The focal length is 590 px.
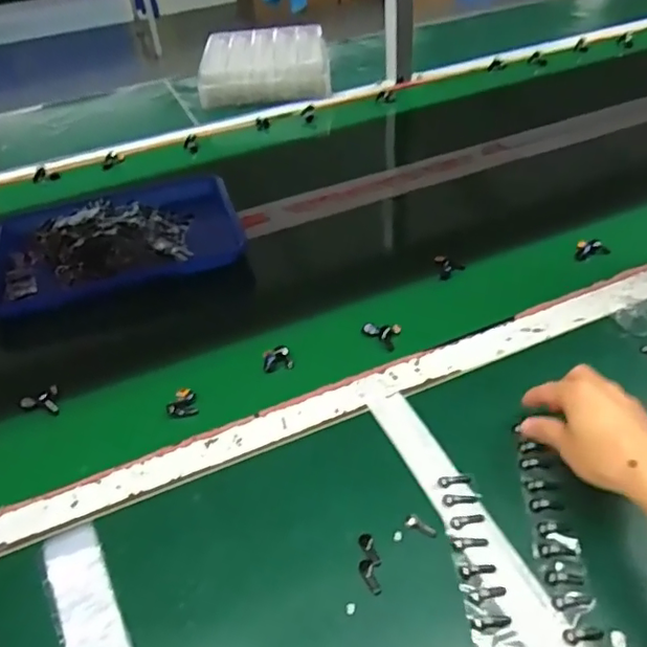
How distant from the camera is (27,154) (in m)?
1.18

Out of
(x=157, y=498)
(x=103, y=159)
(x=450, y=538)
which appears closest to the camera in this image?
(x=450, y=538)

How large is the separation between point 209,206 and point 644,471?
65.4 cm

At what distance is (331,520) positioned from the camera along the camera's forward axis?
486mm

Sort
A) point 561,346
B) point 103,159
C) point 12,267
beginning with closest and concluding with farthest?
point 561,346, point 12,267, point 103,159

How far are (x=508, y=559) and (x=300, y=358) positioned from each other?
28.6cm

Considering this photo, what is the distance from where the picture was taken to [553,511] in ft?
1.58

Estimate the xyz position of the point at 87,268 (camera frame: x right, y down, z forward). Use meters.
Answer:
(-0.290, -0.068, 0.727)

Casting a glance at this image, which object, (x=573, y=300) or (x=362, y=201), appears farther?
(x=362, y=201)

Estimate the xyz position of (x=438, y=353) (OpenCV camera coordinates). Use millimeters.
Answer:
(122, 32, 629)

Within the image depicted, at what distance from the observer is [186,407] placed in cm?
59.2

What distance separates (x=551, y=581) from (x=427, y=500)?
108 mm

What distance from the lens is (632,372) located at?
1.947 ft

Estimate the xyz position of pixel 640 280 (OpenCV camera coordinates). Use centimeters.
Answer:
(37.5, -5.2, 70.1)

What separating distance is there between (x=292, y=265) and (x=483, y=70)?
0.70 m

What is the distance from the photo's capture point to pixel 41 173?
1.02m

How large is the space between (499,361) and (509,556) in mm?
217

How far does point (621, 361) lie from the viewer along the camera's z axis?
1.975ft

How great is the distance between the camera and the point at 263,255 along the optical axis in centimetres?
162.1

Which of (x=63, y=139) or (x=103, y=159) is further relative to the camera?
(x=63, y=139)

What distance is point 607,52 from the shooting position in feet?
4.32

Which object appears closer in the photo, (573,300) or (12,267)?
(573,300)

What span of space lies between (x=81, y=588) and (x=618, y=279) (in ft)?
2.13
